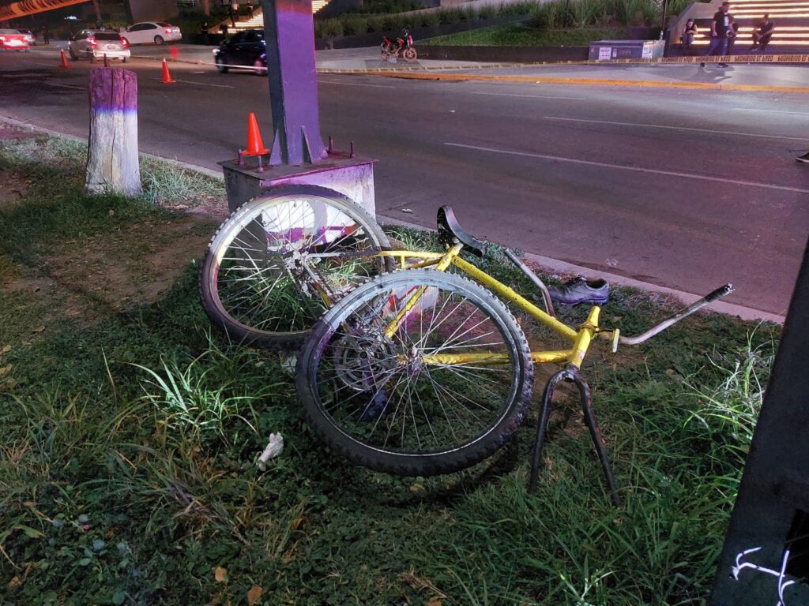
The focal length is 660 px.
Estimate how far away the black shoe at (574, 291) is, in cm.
367.4
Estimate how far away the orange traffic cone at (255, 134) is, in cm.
534.0
